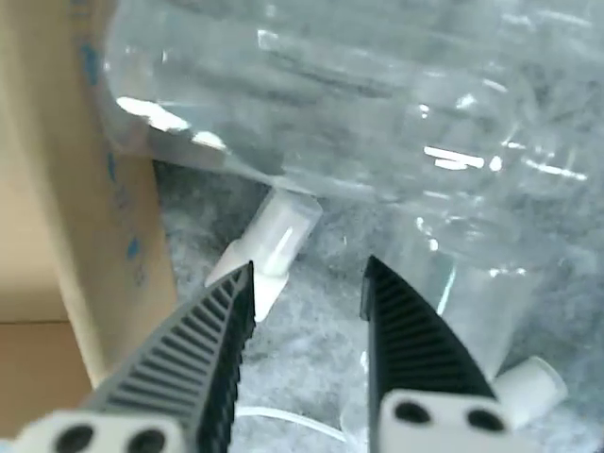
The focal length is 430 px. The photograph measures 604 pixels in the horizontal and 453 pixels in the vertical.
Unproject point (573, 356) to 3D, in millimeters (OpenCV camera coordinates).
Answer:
(108, 49, 170)

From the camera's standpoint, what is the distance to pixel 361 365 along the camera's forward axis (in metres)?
0.172

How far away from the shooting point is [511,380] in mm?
170

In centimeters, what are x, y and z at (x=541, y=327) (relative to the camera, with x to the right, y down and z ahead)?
(9.2, 3.7, 16.3)

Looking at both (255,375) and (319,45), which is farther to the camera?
(255,375)

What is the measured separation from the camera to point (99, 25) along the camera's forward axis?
0.111m

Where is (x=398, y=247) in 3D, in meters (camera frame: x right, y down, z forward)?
(0.034, 0.005, 0.147)

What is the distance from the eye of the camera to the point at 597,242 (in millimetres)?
146

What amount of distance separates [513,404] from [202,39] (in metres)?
0.173

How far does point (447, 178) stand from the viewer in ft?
0.441

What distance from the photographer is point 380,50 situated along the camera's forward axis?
119mm

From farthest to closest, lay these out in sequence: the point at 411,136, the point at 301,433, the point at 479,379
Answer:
the point at 301,433 → the point at 411,136 → the point at 479,379

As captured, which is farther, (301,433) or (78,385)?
(301,433)

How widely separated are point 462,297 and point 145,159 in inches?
4.71

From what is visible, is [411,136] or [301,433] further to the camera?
[301,433]

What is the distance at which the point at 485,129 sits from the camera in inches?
5.05

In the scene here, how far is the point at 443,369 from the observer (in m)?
0.089

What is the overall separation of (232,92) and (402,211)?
65 millimetres

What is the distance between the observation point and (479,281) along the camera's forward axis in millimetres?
153

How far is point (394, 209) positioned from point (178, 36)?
83mm

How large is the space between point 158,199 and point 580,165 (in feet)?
0.446

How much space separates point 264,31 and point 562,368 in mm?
169

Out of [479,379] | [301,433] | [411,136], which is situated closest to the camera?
[479,379]
